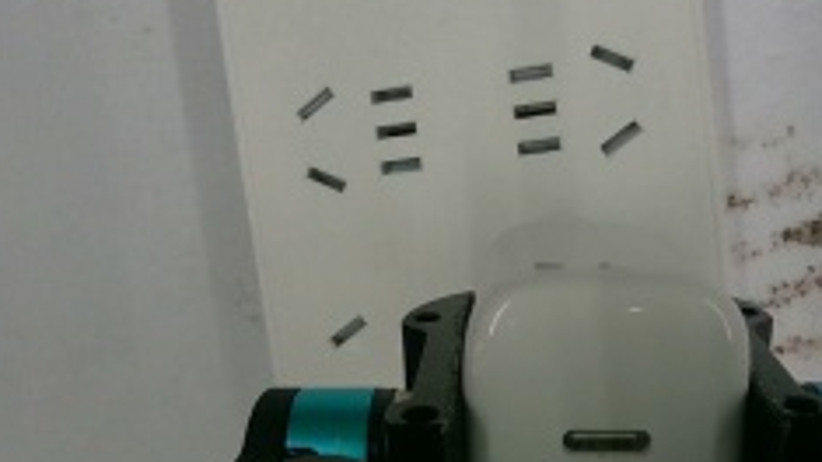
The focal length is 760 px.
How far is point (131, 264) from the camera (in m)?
0.18
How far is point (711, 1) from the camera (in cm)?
15.3
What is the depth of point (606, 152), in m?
0.13
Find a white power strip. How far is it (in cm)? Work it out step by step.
Pixel: (466, 26)
Opposite edges: (242, 144), (712, 94)
Size in pixels = √((712 - 242)² + (144 - 94)²) = 473 px
Physical size ≈ 8.4 cm
Distance = focal length × physical size / size in pixels = 760 × 8.4 / 473 = 13.5 cm
